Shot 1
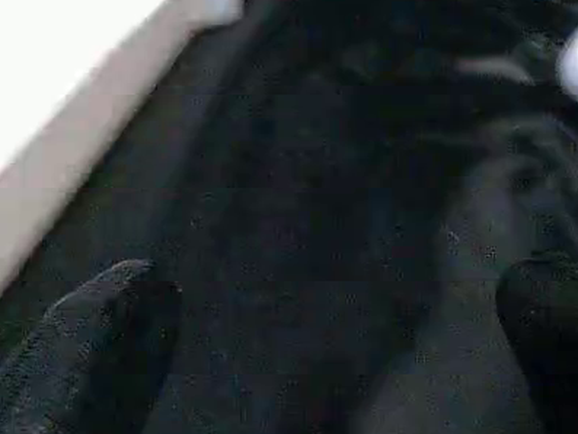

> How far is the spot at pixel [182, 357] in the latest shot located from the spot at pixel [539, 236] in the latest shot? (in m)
Approximately 0.146 m
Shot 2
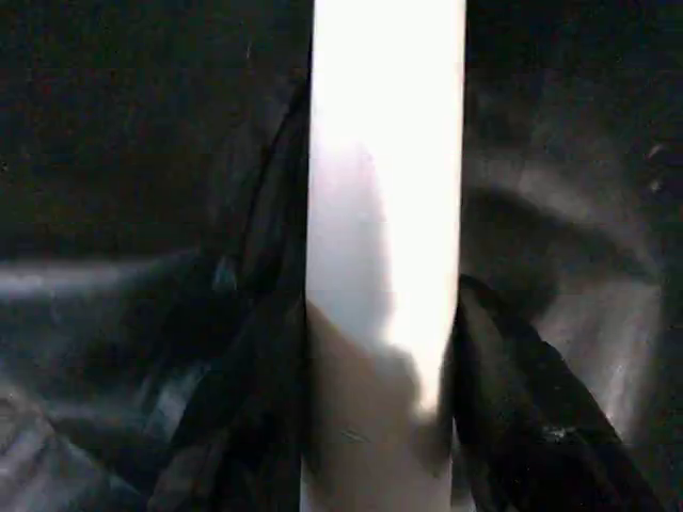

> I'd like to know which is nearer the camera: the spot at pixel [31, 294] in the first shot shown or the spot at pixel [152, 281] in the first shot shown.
The spot at pixel [152, 281] in the first shot shown
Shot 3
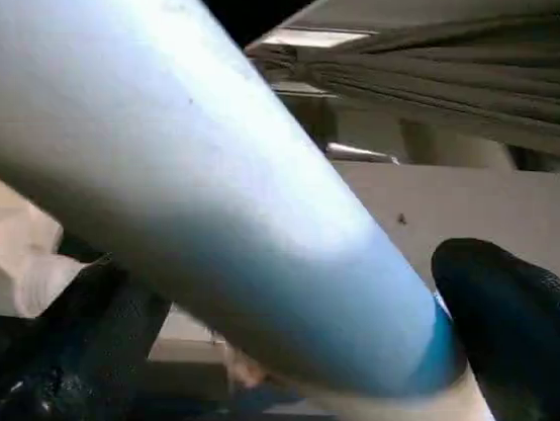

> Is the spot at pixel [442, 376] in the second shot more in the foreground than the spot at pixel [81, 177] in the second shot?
Yes
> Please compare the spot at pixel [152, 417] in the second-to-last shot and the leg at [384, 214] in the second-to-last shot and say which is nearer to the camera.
The leg at [384, 214] in the second-to-last shot
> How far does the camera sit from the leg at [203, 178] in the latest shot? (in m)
Approximately 0.055 m
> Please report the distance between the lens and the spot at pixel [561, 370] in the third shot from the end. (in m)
Approximately 0.083 m
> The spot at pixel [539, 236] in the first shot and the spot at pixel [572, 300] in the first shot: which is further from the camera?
The spot at pixel [539, 236] in the first shot
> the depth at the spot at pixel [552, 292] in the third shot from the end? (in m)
Approximately 0.087 m
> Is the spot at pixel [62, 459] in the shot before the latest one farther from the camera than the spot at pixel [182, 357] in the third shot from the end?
No
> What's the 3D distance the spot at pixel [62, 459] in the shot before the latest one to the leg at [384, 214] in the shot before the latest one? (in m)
Approximately 0.117 m
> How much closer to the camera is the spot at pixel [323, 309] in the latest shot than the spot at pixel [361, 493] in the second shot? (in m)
0.025 m
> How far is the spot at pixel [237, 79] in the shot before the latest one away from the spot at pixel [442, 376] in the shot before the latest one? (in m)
Approximately 0.108 m
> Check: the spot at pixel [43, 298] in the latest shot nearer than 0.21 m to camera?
No
